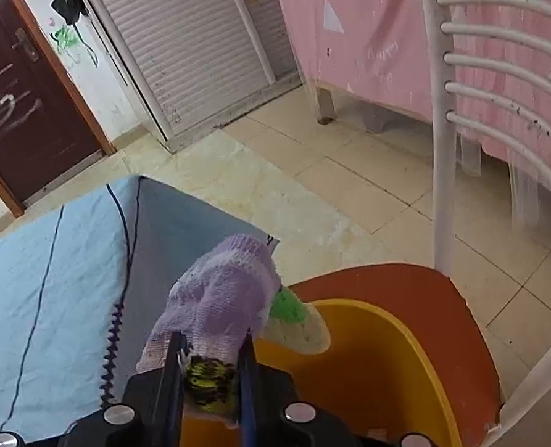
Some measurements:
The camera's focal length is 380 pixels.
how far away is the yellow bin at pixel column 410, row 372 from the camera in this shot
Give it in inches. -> about 10.6 in
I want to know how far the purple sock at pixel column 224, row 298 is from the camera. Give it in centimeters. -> about 11.0 cm
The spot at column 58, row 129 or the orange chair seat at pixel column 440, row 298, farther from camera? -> the spot at column 58, row 129
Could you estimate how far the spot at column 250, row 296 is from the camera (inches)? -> about 4.4 in
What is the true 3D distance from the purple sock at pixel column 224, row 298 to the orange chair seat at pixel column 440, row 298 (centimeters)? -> about 50.5 cm
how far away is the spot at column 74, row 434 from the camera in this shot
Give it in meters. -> about 0.061 m
